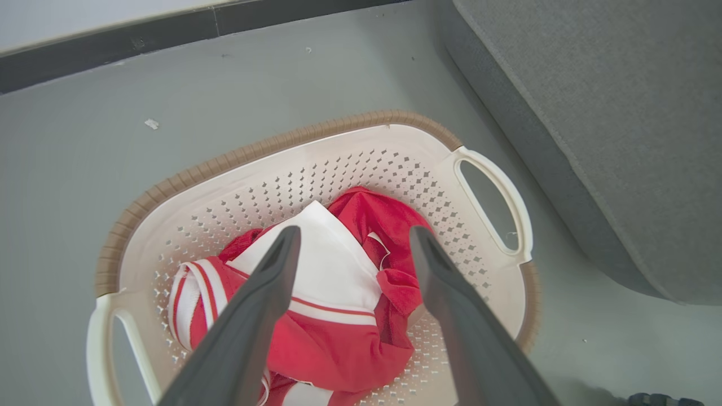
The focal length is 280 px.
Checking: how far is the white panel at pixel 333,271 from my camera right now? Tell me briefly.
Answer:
0.279 m from the camera.
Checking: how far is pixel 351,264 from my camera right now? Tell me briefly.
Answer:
0.290 m from the camera.
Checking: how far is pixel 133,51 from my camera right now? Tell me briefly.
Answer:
0.357 m from the camera.
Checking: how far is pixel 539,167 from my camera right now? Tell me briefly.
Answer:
0.397 m from the camera.
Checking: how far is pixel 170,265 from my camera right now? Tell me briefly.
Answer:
0.211 m from the camera.
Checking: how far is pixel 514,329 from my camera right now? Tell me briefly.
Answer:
0.218 m from the camera.
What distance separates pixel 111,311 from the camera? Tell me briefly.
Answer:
Estimated at 0.152 m.
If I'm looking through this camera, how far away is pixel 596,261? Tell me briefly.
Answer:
0.387 m from the camera.
